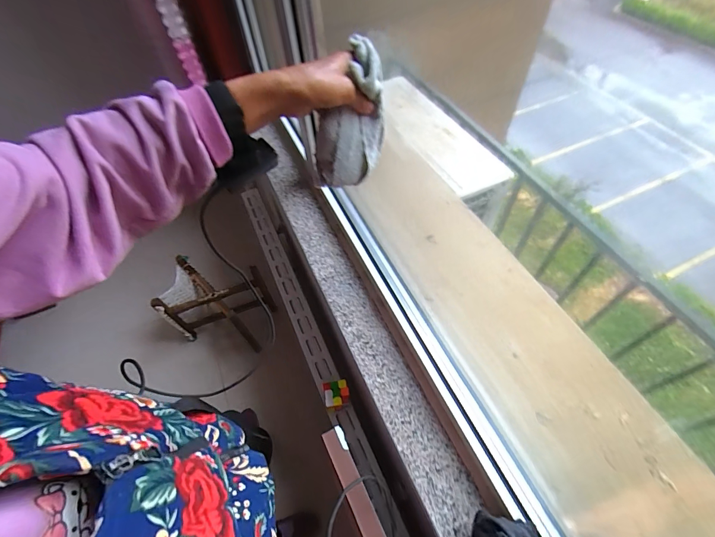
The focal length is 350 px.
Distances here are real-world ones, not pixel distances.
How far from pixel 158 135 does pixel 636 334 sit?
1.34m

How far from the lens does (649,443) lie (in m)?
0.59

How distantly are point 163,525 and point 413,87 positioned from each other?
4.696ft

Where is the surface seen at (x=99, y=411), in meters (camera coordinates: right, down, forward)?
(-0.176, 0.098, 0.238)

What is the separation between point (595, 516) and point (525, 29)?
2036mm

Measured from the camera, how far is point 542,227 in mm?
1305

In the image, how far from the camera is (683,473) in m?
0.56

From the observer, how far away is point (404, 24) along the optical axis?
4.483 feet

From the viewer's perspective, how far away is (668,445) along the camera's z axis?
59.0 cm

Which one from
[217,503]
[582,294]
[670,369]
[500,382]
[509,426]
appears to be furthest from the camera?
[582,294]

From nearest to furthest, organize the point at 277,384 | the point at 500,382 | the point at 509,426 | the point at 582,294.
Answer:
the point at 509,426 → the point at 500,382 → the point at 582,294 → the point at 277,384

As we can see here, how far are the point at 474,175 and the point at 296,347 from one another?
0.95 m

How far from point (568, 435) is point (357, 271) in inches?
19.33

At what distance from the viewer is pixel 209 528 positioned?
0.22 metres

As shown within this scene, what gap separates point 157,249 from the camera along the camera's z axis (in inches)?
57.42

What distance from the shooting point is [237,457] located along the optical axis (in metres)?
0.40

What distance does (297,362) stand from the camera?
1.42 m

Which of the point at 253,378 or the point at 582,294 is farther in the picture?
the point at 253,378

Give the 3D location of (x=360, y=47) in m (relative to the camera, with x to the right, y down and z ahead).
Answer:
(0.003, -0.246, 0.389)

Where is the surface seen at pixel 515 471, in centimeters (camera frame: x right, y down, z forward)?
(23.7, 30.5, 52.4)

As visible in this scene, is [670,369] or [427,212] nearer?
[427,212]

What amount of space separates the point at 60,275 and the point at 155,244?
131.6 cm

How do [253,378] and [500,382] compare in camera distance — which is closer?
[500,382]
